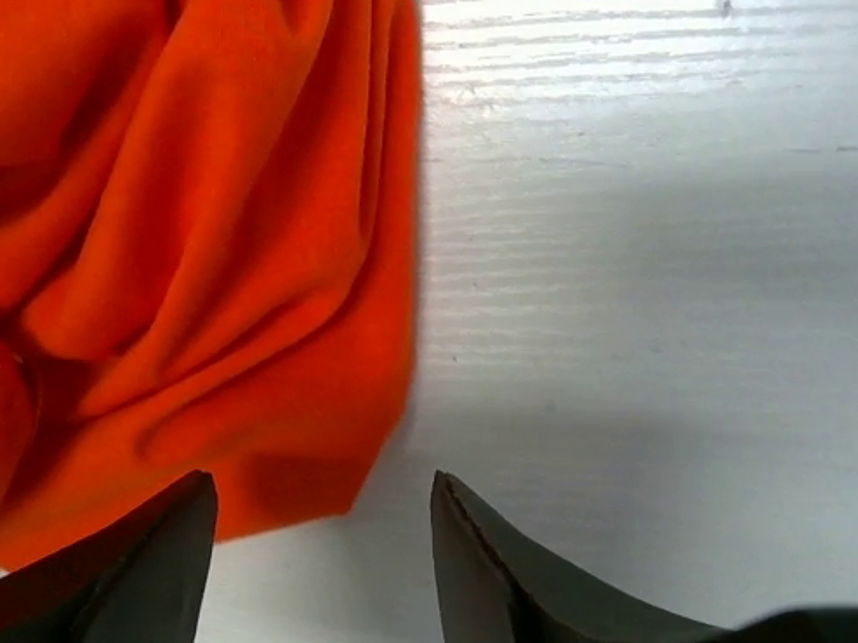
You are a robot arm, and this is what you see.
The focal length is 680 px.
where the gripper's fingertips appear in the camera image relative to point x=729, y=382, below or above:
Below
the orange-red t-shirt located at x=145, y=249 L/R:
Left
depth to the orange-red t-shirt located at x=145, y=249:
128mm
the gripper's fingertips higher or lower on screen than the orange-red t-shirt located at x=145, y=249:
Lower
